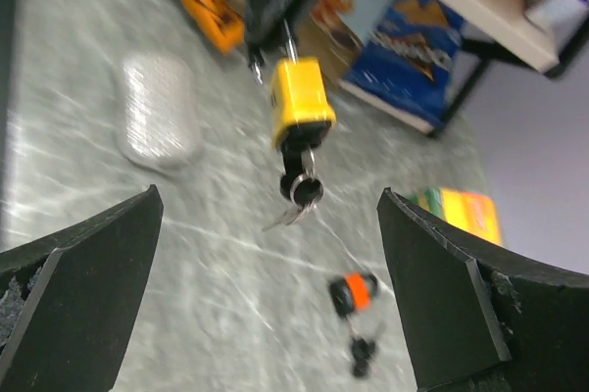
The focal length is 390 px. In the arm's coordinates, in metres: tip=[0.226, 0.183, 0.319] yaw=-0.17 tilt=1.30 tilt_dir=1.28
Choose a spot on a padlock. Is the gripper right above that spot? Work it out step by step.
Padlock: at (300, 103)
Going straight down, the gripper lands at: (163, 274)
Gap right in the picture ≈ 0.019 m
Gap up in the picture ≈ 0.055 m
Picture right, in the arm's axes = (cos(yaw), sin(yaw)) = (cos(-0.17), sin(-0.17)) = (0.986, -0.169)
Picture up, in the arm's axes = (-sin(yaw), cos(yaw)) = (0.169, 0.986)
Move = gap right × picture right + gap up × picture up = 0.019 × (0.986, -0.169) + 0.055 × (0.169, 0.986) = (0.028, 0.051) m
New position = tip + move = (0.226, 0.183) + (0.028, 0.051) = (0.254, 0.234) m
Length of the move = √(0.028² + 0.051²) = 0.058 m
Lined up (within 0.02 m)? 0.058 ≥ 0.02, so no
